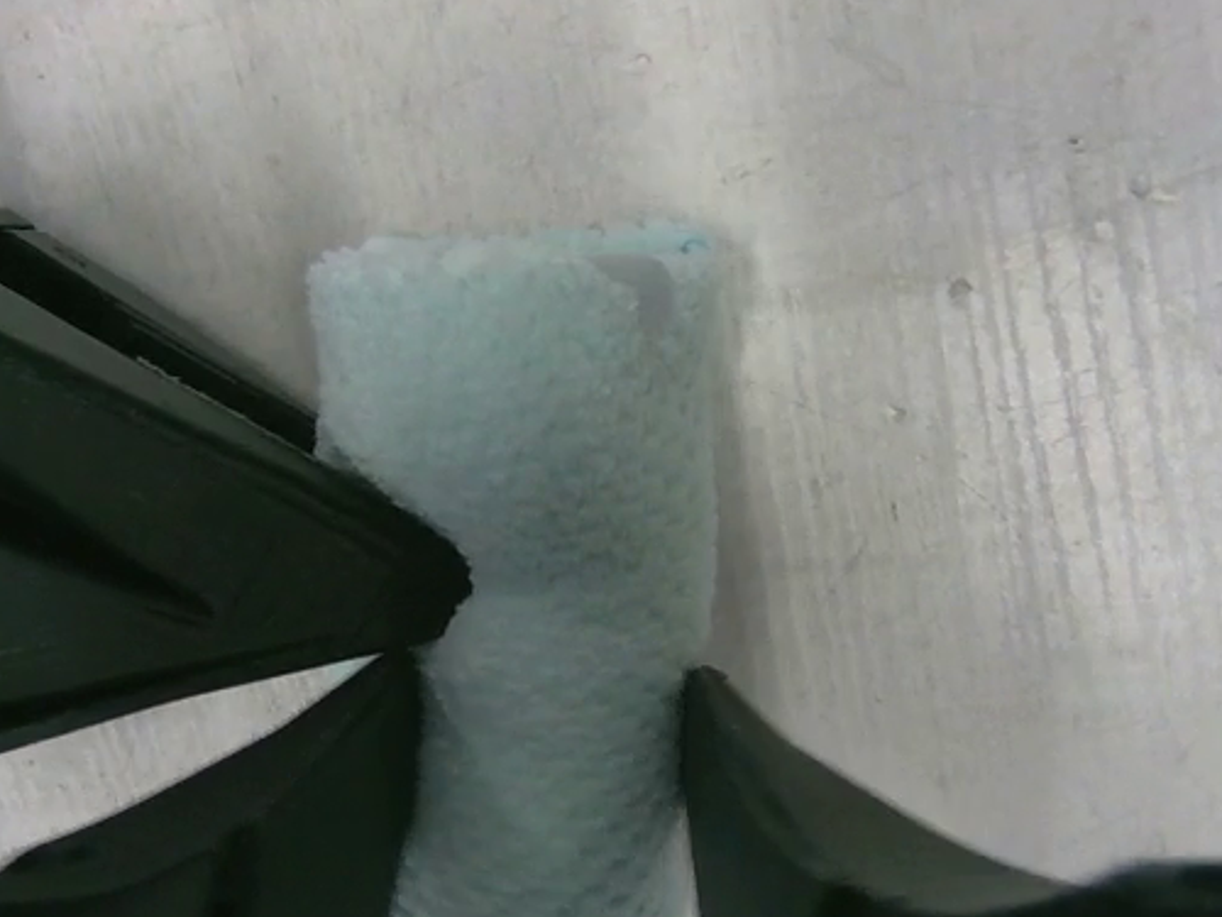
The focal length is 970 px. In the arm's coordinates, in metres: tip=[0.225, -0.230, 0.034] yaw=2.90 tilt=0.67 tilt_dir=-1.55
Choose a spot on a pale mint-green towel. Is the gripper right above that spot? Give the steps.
Pale mint-green towel: at (536, 585)
Going straight down, the gripper lands at: (546, 684)
Error right in the picture: about 0.001 m
Error up in the picture: about 0.018 m
Picture right, in the arm's axes = (cos(yaw), sin(yaw)) = (cos(2.90), sin(2.90)) = (-0.971, 0.239)
Picture up, in the arm's axes = (-sin(yaw), cos(yaw)) = (-0.239, -0.971)
Move = error right * picture right + error up * picture up = 0.001 * (-0.971, 0.239) + 0.018 * (-0.239, -0.971) = (-0.005, -0.017) m
Target = tip + move = (0.225, -0.230) + (-0.005, -0.017) = (0.220, -0.247) m
Length of the move = sqrt((-0.005)^2 + (-0.017)^2) = 0.018 m
Lined up (within 0.02 m)? 0.018 < 0.02, so yes
